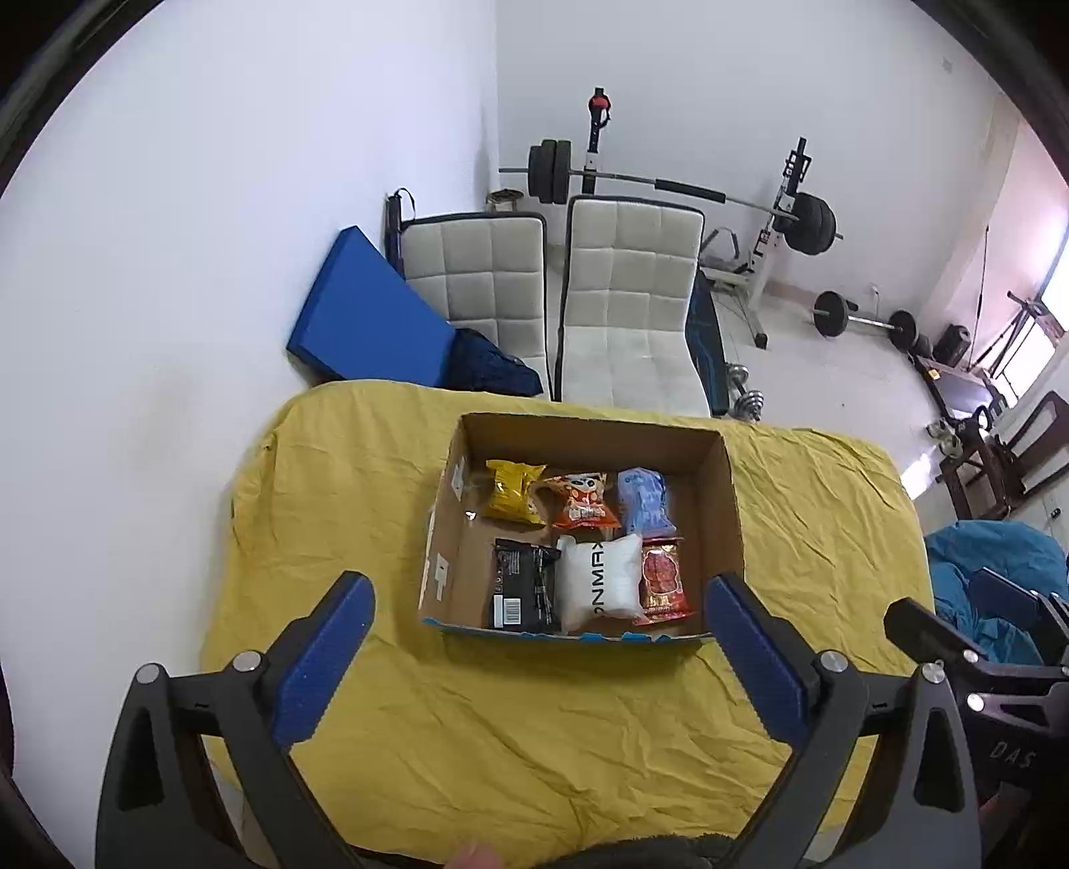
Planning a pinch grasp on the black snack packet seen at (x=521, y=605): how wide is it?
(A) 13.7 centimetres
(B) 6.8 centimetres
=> B
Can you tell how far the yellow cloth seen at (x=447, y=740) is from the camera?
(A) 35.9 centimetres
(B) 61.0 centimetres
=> A
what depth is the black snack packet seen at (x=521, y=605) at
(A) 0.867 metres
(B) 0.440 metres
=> B
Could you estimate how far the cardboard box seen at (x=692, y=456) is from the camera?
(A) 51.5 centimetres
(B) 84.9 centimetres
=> A
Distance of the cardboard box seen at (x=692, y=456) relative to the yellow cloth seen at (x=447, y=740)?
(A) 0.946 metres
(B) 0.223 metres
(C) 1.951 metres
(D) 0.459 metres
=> D
